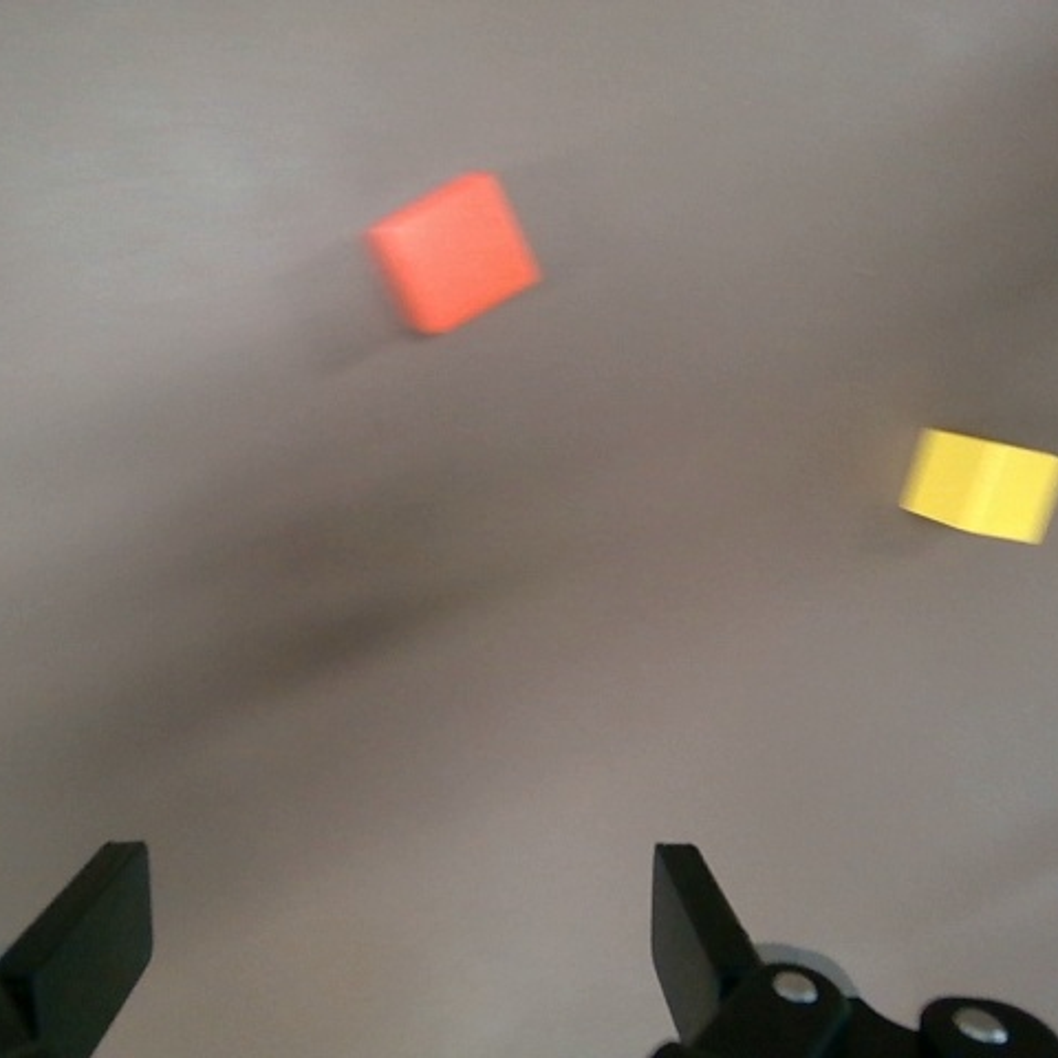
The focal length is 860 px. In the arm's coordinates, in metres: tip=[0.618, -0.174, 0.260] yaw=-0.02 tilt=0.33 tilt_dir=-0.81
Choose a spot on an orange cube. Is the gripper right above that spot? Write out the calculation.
Orange cube: at (455, 254)
Where the gripper would land: (304, 498)
Error right in the picture ≈ 0.066 m
Error up in the picture ≈ 0.110 m
Picture right, in the arm's axes = (cos(yaw), sin(yaw)) = (cos(-0.02), sin(-0.02)) = (1.000, -0.020)
Picture up, in the arm's axes = (-sin(yaw), cos(yaw)) = (0.020, 1.000)
Move = error right × picture right + error up × picture up = 0.066 × (1.000, -0.020) + 0.110 × (0.020, 1.000) = (0.068, 0.109) m
New position = tip + move = (0.618, -0.174) + (0.068, 0.109) = (0.686, -0.065) m
Length of the move = √(0.068² + 0.109²) = 0.128 m
Lined up (within 0.02 m)? 0.128 ≥ 0.02, so no
